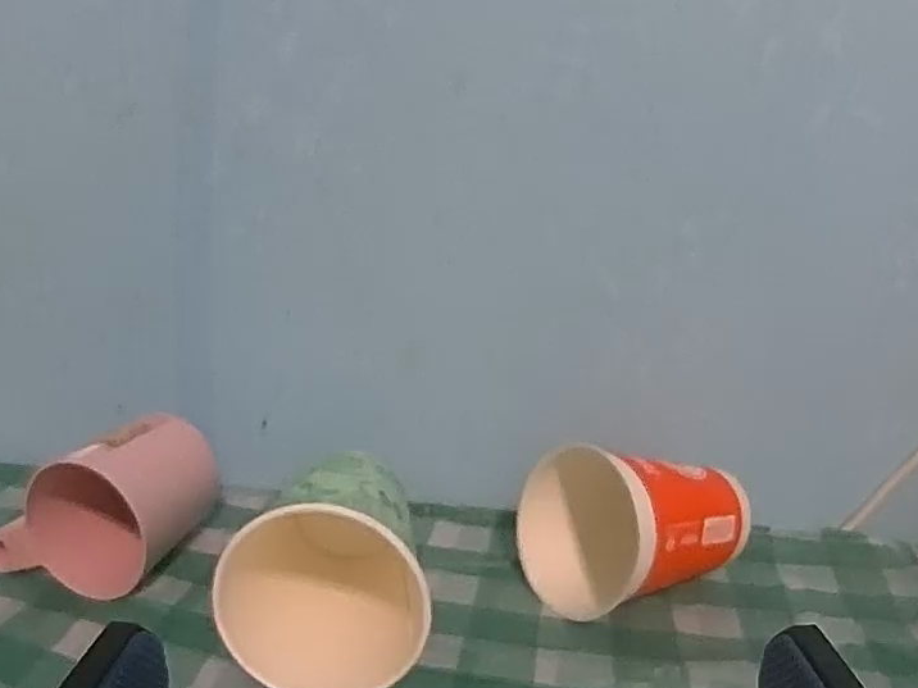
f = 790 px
If you sort the orange paper cup @ 608,529 and the pink mug by negative x ascending, which is at index 0, the pink mug or the orange paper cup @ 608,529?
A. the pink mug
B. the orange paper cup

B

After spinning the image half a turn, is the pink mug on the left-hand side?
A. yes
B. no

B

Which direction, left or right, is a sideways-moving arm going if it passes over the orange paper cup @ 608,529 before the green patterned paper cup @ 322,605?
A. right
B. left

B

